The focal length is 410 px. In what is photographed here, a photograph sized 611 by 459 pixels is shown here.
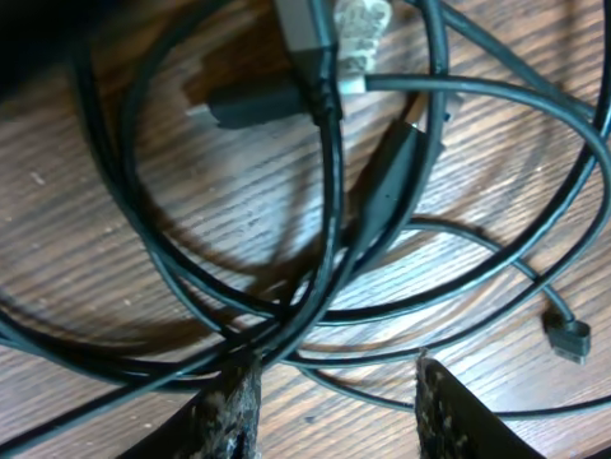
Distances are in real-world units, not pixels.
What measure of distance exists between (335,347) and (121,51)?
0.115 m

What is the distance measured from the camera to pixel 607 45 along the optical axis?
3.51 inches

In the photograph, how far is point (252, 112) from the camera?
9.3 centimetres

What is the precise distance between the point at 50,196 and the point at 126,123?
29mm

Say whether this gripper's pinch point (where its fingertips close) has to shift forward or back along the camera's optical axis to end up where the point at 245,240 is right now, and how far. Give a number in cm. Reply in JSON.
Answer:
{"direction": "forward", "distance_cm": 2.8}

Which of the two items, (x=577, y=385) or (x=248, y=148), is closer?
(x=248, y=148)

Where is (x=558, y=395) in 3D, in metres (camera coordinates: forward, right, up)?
(0.203, 0.132, -0.087)

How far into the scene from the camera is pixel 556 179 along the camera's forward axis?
128 mm

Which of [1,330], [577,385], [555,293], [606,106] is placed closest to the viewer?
[606,106]

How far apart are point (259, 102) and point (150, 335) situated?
86mm

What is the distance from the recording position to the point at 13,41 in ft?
0.291

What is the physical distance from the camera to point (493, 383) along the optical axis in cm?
18.6

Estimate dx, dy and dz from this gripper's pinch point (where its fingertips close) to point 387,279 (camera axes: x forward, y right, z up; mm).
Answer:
(45, 20, 17)

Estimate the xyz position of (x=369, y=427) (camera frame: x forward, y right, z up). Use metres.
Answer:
(0.188, 0.030, -0.091)

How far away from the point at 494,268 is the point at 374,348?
60 millimetres

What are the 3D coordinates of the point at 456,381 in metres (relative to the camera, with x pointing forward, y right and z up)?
(0.076, 0.029, -0.029)

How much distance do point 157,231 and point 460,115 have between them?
0.087 meters

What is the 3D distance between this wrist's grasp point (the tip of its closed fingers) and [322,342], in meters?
0.057

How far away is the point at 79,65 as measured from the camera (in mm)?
92

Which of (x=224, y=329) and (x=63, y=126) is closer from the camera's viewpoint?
(x=63, y=126)

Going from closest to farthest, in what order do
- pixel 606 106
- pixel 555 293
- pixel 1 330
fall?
pixel 606 106, pixel 1 330, pixel 555 293

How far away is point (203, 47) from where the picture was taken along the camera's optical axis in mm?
94

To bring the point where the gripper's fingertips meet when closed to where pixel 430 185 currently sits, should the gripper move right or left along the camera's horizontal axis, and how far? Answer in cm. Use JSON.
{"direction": "right", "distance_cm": 3.0}

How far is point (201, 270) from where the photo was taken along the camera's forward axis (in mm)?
118

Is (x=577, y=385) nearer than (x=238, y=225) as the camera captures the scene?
No

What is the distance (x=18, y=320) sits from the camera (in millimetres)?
126
